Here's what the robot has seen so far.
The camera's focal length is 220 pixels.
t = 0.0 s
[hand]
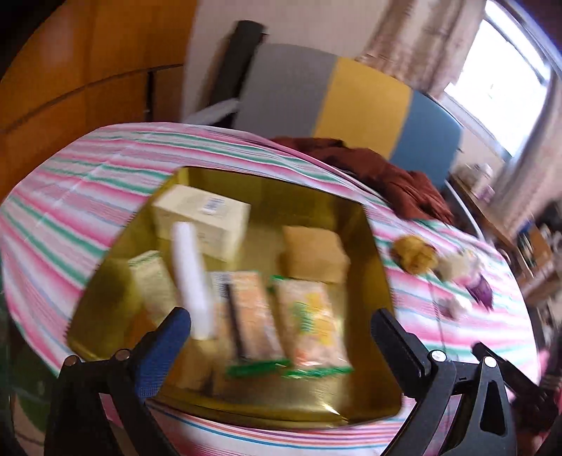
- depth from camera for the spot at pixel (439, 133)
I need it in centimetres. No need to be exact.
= 75
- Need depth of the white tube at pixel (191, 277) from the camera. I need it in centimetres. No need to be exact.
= 16
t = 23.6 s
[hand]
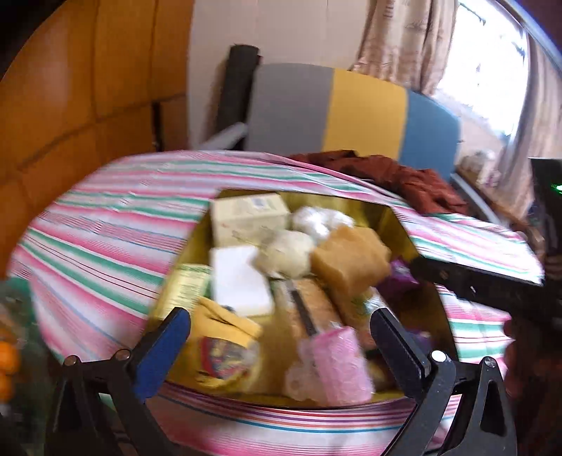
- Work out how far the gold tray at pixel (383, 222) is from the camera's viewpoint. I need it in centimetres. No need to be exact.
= 32
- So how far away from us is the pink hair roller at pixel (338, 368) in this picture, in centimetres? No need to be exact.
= 12
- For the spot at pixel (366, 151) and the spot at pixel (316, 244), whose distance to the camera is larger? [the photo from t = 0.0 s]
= spot at pixel (366, 151)
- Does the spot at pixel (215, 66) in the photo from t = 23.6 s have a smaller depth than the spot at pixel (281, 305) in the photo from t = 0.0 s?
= No.
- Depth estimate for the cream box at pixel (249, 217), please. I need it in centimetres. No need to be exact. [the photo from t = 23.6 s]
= 26
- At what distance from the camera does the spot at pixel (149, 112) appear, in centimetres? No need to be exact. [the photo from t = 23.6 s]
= 79
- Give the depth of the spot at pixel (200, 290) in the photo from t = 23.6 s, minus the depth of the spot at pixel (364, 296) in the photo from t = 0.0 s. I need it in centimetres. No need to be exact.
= -4
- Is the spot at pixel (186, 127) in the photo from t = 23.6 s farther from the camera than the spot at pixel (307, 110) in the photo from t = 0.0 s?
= Yes.
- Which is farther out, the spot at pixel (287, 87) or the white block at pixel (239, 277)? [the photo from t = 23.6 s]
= spot at pixel (287, 87)
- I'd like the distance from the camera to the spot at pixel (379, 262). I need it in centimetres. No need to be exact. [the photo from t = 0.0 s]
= 23
